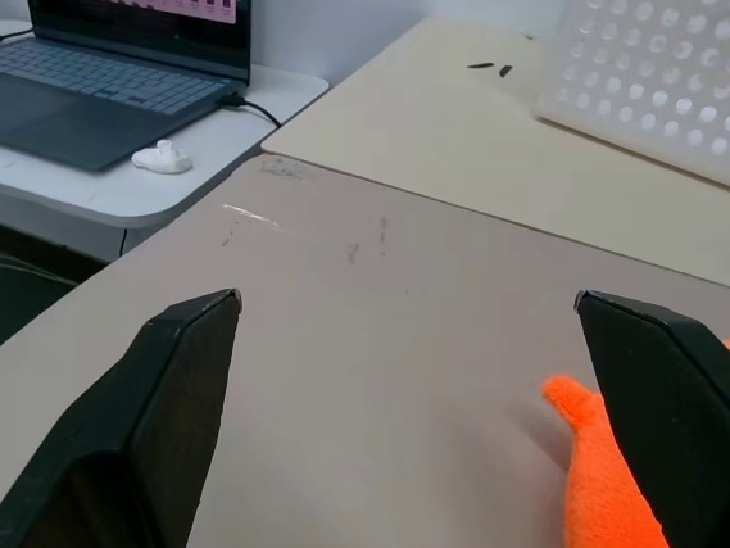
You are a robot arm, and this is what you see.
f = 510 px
Checking: how far is the spot at pixel (425, 211) from the spot at pixel (590, 80), in mm? No need to be exact.
Answer:
Around 181 mm.
What distance is the spot at pixel (590, 80) from the camera at, in mm? No need to be exact.
Answer:
Around 350 mm.
Taking depth into account, what's the distance between the spot at pixel (213, 299) and the spot at pixel (150, 118), in mm? No need to be exact.
Answer:
Around 464 mm.
